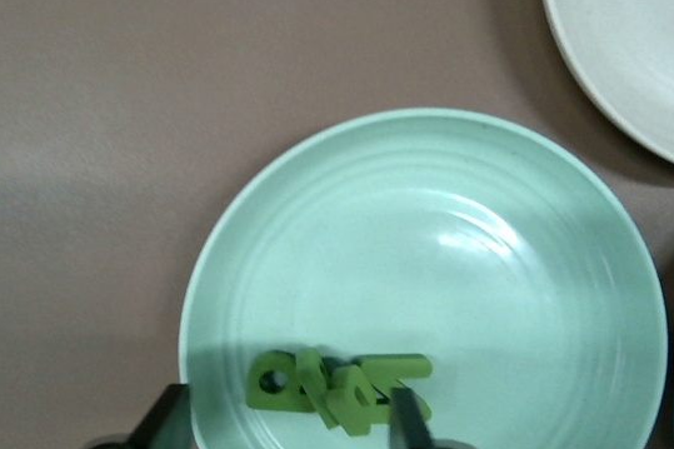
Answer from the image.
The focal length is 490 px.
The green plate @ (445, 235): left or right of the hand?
Right.

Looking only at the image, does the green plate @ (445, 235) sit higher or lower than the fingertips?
Higher.

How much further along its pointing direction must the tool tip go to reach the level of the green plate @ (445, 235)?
Approx. 5.4 centimetres.

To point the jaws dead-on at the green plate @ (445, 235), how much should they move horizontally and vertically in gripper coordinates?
6.5 centimetres to the right; 5.9 centimetres up.

